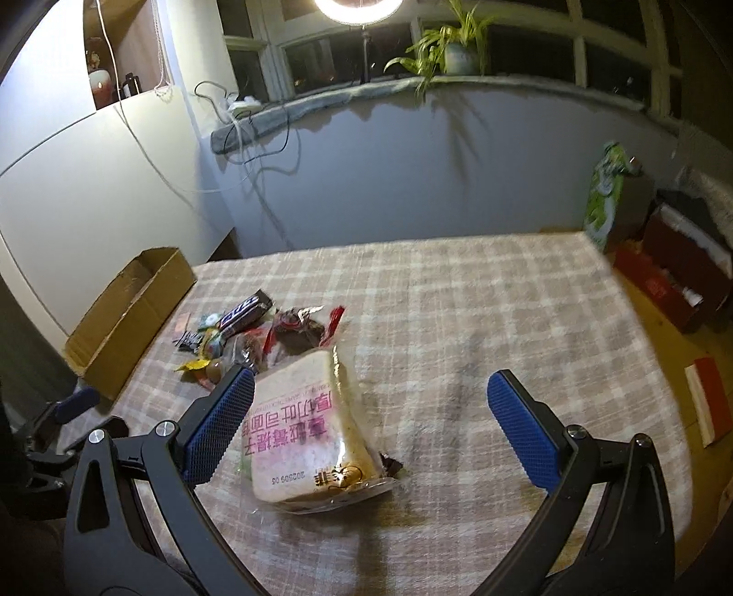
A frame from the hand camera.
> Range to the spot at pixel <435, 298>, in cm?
Roughly 28.9 centimetres from the viewpoint.
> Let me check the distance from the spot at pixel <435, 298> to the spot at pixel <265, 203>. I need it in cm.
69.0 centimetres
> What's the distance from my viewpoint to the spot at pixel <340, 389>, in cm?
About 17.5 centimetres from the camera.
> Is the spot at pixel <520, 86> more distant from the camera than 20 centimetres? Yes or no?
Yes.
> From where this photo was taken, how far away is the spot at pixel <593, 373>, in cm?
About 18.2 centimetres from the camera.
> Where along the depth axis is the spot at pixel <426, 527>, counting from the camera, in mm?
135 millimetres.
